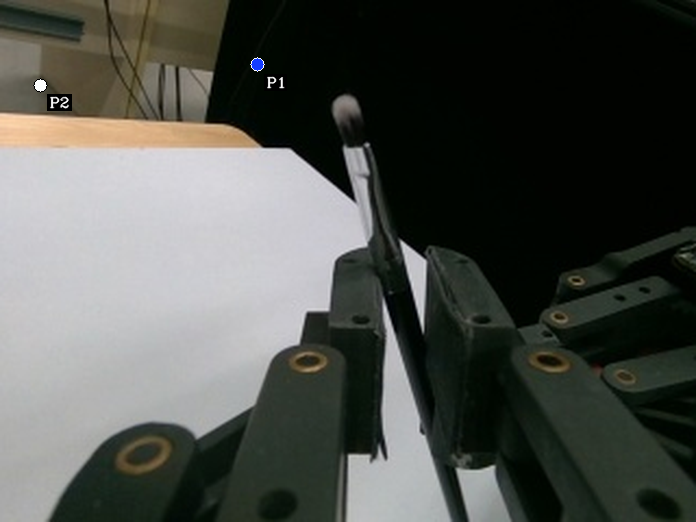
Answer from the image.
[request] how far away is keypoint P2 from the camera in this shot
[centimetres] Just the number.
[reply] 176.9
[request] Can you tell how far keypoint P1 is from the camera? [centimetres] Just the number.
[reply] 136.2
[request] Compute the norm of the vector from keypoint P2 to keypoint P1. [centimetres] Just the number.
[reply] 98.5
